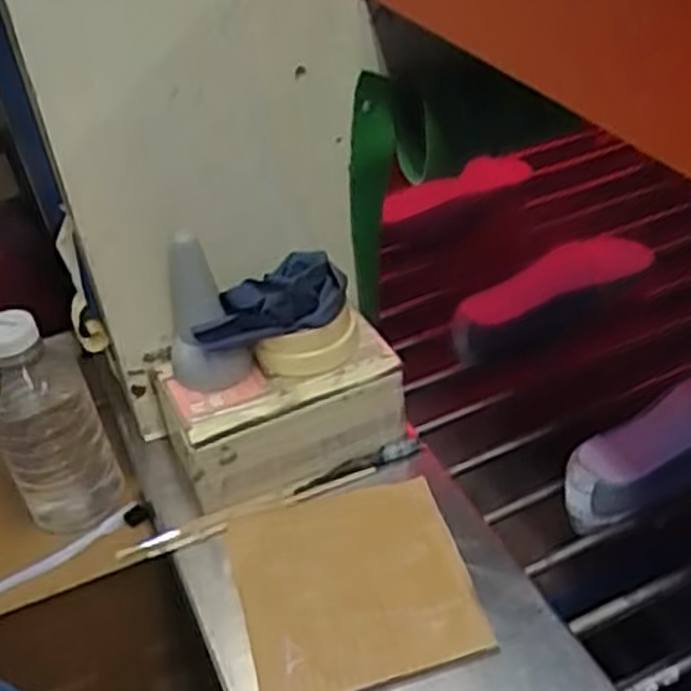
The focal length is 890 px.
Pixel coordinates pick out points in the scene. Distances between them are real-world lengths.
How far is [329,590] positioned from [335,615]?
0.076ft

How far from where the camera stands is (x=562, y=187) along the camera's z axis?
1.274 meters

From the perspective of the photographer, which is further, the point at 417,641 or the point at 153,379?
the point at 153,379

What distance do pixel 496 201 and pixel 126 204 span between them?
0.530 meters

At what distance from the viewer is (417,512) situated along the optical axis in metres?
0.737

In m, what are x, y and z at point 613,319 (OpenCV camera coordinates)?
(0.325, -0.032, 1.072)

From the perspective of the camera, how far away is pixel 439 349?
100.8 cm

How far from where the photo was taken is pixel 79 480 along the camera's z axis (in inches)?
34.69

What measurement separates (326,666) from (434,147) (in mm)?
413

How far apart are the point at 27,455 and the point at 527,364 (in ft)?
1.773

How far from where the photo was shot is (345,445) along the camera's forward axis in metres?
0.793

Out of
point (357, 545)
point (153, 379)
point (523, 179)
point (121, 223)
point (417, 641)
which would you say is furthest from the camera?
point (523, 179)

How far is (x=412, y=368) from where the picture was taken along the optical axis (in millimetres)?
988

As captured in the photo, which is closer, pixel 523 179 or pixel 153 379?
pixel 153 379

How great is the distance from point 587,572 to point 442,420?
0.205 meters

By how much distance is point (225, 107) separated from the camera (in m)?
0.785

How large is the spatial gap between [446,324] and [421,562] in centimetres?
39.9

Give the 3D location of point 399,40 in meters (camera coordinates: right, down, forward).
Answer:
(0.045, -0.251, 0.725)

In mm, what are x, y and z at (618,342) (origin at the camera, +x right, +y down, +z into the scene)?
(319, -3, 1037)

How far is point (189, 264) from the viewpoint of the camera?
1.034m

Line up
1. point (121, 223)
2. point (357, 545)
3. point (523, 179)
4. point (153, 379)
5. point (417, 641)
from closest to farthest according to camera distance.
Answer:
point (417, 641) < point (357, 545) < point (153, 379) < point (121, 223) < point (523, 179)

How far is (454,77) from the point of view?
2.150 ft
